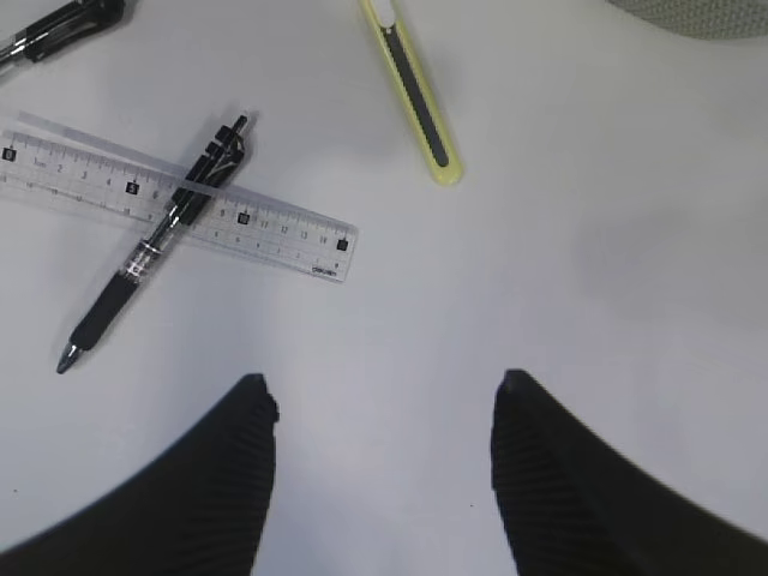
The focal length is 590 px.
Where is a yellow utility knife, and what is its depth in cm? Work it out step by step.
Pixel: (412, 84)
Endpoints: (398, 95), (427, 83)
Span in the image = sqrt((427 - 398)^2 + (95 - 83)^2) = 31 px
Physical span: about 1.6 cm
Distance from the camera = focal length * physical span / span in the image = 590 * 1.6 / 31 = 30.5 cm
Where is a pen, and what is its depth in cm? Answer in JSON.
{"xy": [217, 165], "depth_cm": 27.7}
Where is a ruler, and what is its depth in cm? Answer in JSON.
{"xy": [52, 174], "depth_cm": 25.9}
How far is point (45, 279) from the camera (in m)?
0.278
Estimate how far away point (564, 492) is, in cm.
8.1
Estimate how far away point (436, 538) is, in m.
0.316
